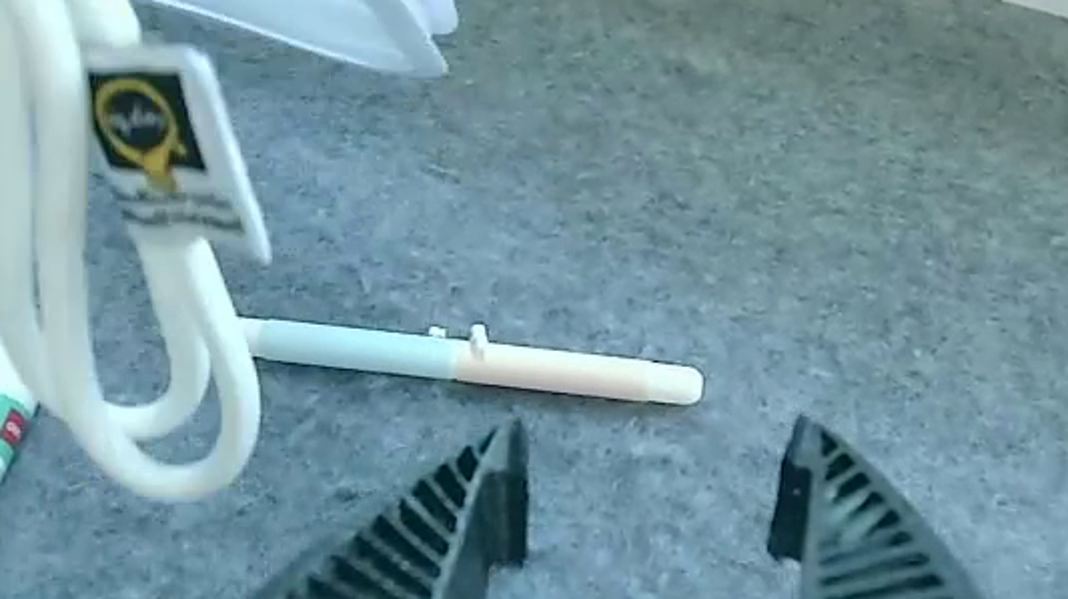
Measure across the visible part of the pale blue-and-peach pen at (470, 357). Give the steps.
True size ≈ 1.6 cm
Opposite edges: (468, 381), (475, 326)
Apparent size = √((475 - 468)² + (381 - 326)²) = 55 px
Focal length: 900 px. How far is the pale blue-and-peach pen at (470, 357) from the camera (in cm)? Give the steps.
Depth = focal length × true size / apparent size = 900 × 1.6 / 55 = 26.2 cm
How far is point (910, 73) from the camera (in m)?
0.38
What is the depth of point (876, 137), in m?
0.35
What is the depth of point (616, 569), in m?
0.23
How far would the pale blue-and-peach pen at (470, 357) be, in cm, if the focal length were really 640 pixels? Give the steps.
Depth = focal length × true size / apparent size = 640 × 1.6 / 55 = 18.6 cm
